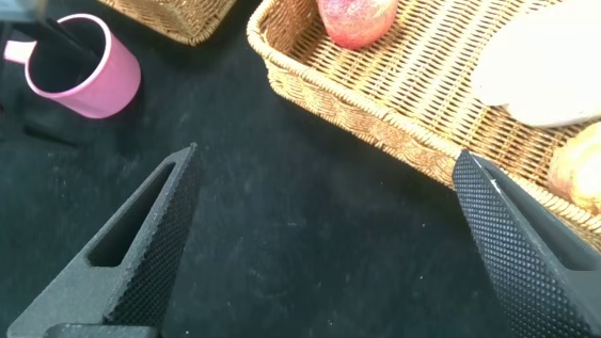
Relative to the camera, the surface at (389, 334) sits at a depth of 25.2 cm.
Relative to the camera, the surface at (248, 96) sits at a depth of 33.5 cm.
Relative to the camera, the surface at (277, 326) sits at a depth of 26.7 cm.
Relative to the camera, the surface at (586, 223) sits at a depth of 19.0 cm.
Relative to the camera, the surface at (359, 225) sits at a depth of 28.0 cm.
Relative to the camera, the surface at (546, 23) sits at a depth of 22.3 cm.
